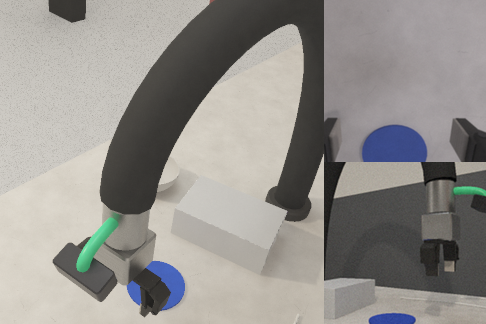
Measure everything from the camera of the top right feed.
the coaster at (394, 145) offset from the gripper tips along pointing direction: 9.6 centimeters
